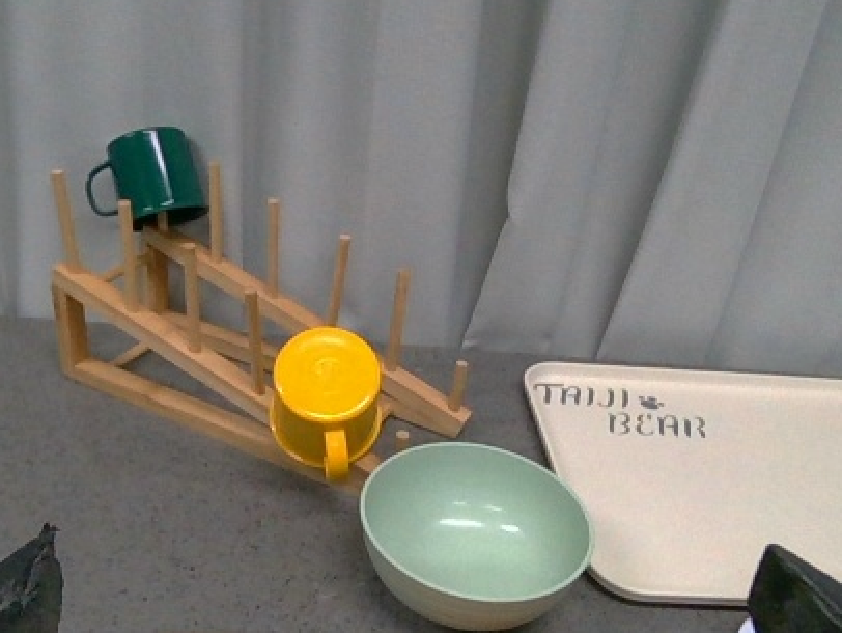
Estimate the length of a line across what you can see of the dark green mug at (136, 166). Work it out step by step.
True span ≈ 7.0 cm
Edge pixels: (127, 133), (151, 216)
Span in pixels = √((151 − 127)² + (216 − 133)²) = 86 px
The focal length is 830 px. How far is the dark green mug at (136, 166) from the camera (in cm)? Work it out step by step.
Distance = focal length × true span / span in pixels = 830 × 7.0 / 86 = 67.6 cm
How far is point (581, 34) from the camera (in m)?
0.608
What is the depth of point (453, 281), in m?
0.736
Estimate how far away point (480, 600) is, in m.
0.431
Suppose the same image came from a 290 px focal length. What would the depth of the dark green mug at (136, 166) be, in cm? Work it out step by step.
Distance = focal length × true span / span in pixels = 290 × 7.0 / 86 = 23.6 cm
